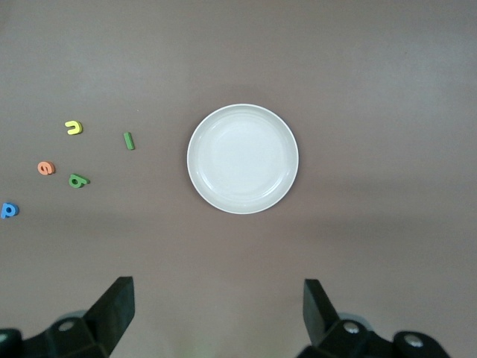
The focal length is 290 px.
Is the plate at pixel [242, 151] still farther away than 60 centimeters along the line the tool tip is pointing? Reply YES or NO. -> NO
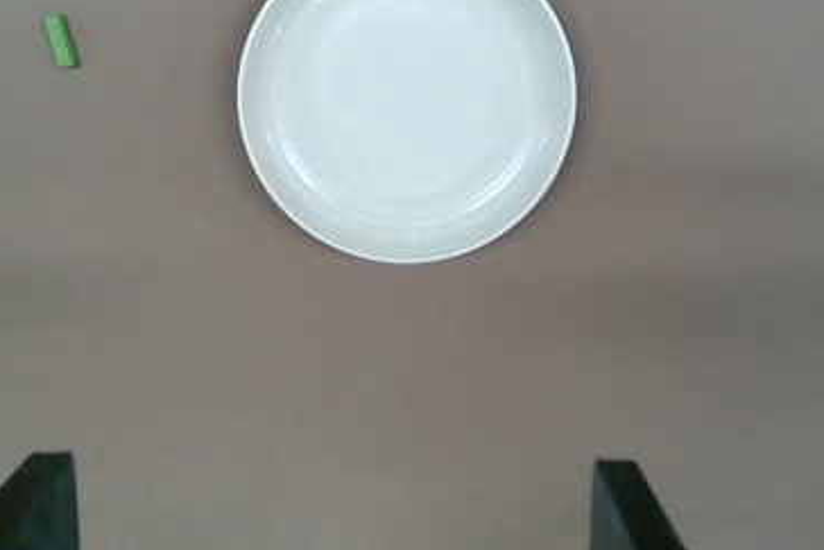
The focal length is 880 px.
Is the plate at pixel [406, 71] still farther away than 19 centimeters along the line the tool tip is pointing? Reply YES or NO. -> YES
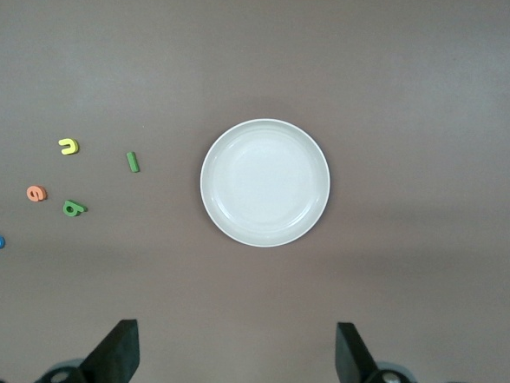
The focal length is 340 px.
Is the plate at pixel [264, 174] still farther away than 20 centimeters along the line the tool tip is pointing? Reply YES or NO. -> YES
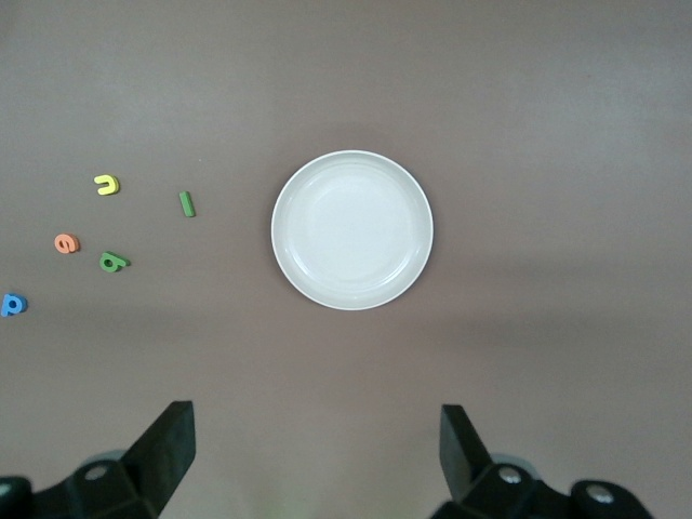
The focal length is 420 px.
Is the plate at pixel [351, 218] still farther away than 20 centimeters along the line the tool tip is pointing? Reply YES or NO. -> YES
